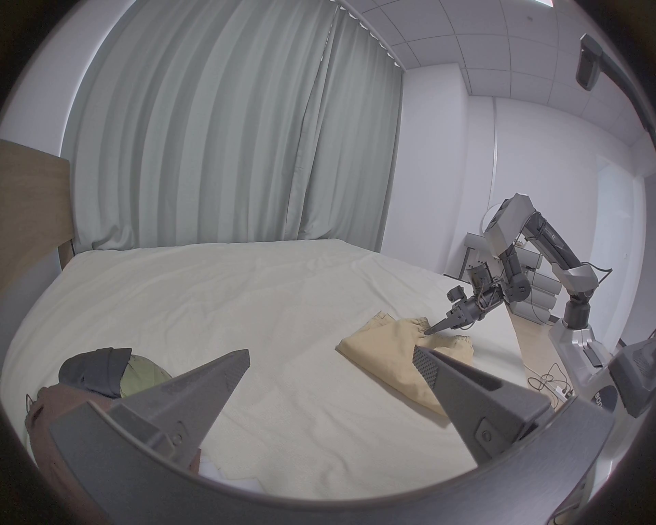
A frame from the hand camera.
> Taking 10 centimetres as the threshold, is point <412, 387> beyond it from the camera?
yes
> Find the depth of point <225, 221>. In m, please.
1.003 metres
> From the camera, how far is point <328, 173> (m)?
1.397 metres
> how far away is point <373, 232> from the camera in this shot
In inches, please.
83.4 inches
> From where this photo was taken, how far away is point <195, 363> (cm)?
23.7 centimetres
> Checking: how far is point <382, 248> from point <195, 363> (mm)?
2263 millimetres
